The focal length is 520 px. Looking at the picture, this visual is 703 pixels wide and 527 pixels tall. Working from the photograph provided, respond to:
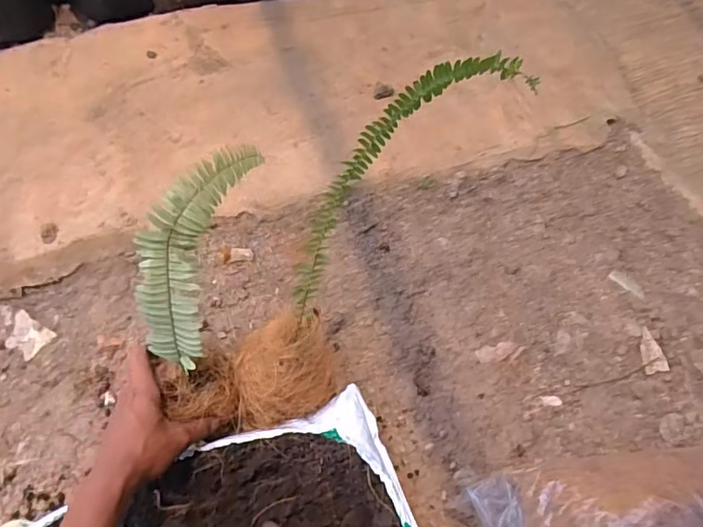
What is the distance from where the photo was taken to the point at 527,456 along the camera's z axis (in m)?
0.584

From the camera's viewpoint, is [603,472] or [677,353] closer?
[603,472]

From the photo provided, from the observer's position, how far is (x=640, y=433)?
0.597m

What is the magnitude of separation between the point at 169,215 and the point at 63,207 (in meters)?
0.373

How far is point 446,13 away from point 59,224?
2.366 ft

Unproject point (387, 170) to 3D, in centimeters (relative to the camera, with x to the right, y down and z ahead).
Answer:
(5.2, -13.4, 74.5)

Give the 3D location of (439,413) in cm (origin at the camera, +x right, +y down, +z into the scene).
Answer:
(10.3, 17.5, 60.3)

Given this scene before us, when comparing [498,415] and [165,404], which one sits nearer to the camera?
[165,404]

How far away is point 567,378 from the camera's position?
629 mm

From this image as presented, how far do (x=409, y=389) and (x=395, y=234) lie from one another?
219 millimetres

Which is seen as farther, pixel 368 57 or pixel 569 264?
pixel 368 57

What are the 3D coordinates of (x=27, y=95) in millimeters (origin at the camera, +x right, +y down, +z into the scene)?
(-501, -259, 801)

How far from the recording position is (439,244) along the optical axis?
2.353 ft

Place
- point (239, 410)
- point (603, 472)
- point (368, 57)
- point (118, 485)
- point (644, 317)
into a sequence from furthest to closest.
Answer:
1. point (368, 57)
2. point (644, 317)
3. point (239, 410)
4. point (603, 472)
5. point (118, 485)

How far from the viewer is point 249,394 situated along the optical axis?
0.529 m

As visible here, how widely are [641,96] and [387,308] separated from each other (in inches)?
23.62

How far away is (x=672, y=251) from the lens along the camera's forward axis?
74.2cm

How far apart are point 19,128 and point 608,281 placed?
87.4cm

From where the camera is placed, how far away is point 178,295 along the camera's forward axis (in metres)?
0.446

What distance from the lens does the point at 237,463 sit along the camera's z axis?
52.1 cm

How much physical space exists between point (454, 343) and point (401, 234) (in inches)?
6.61

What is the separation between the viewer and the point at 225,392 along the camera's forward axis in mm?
530

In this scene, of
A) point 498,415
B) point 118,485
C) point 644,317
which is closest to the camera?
point 118,485
